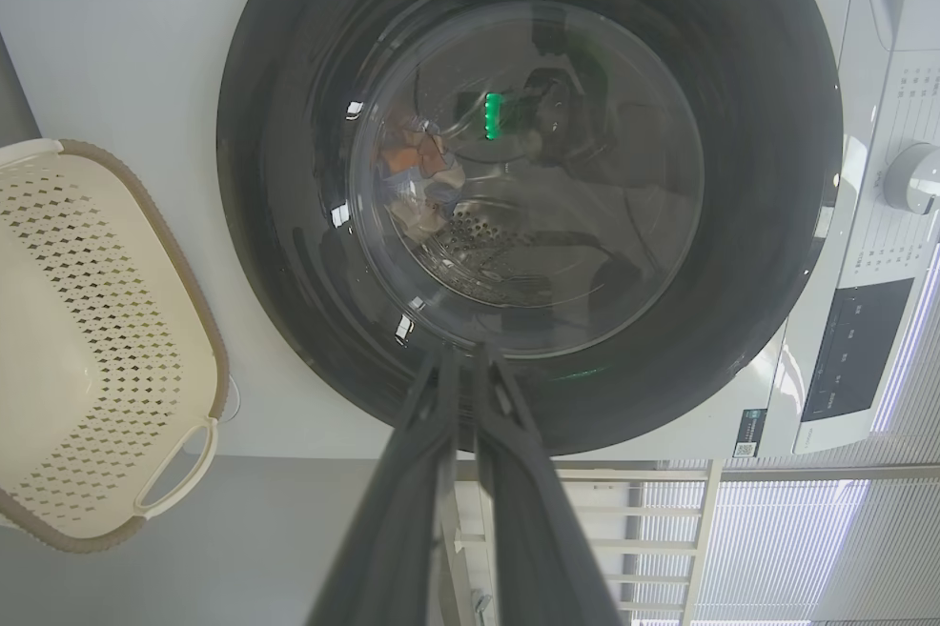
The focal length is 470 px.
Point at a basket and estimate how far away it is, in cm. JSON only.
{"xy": [47, 360], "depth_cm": 44.7}
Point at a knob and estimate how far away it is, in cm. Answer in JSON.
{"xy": [924, 170], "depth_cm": 35.5}
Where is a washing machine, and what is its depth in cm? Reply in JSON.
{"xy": [585, 152], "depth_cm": 38.7}
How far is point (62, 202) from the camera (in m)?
0.40
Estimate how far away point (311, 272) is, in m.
0.41
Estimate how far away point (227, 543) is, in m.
0.70
